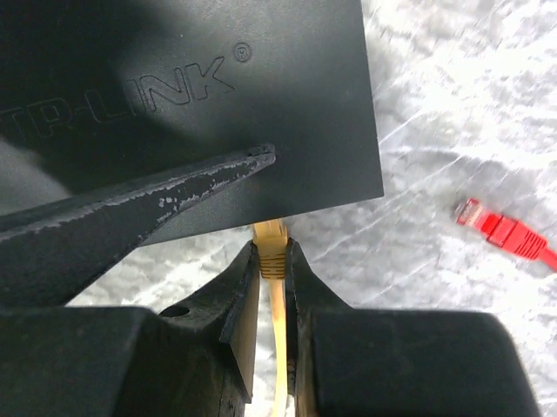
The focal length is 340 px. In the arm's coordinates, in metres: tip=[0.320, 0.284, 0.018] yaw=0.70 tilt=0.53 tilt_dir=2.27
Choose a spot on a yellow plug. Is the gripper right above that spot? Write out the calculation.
Yellow plug: pixel (271, 241)
Spot straight below the gripper: (272, 249)
Offset right in the image ≈ 0.000 m
Offset up in the image ≈ 0.009 m
Image right, in the arm's axes = (cos(yaw), sin(yaw)) = (cos(0.70), sin(0.70)) = (0.765, 0.644)
Image up, in the arm's axes = (-sin(yaw), cos(yaw)) = (-0.644, 0.765)
Move = offset right * image right + offset up * image up = 0.000 * (0.765, 0.644) + 0.009 * (-0.644, 0.765) = (-0.006, 0.007) m
Target = tip + move = (0.320, 0.284) + (-0.006, 0.007) = (0.314, 0.291) m
Distance to move = sqrt((-0.006)^2 + 0.007^2) = 0.009 m
Lined up (within 0.02 m)? 0.009 < 0.02, so yes
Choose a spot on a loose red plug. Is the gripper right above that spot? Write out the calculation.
Loose red plug: pixel (498, 228)
Spot straight below the gripper: (272, 249)
Offset right in the image ≈ 0.090 m
Offset up in the image ≈ 0.013 m
Image right, in the arm's axes = (cos(yaw), sin(yaw)) = (cos(0.70), sin(0.70)) = (0.765, 0.644)
Image up, in the arm's axes = (-sin(yaw), cos(yaw)) = (-0.644, 0.765)
Move = offset right * image right + offset up * image up = 0.090 * (0.765, 0.644) + 0.013 * (-0.644, 0.765) = (0.060, 0.068) m
Target = tip + move = (0.320, 0.284) + (0.060, 0.068) = (0.380, 0.352) m
Distance to move = sqrt(0.060^2 + 0.068^2) = 0.091 m
Lined up (within 0.02 m)? 0.091 >= 0.02, so no
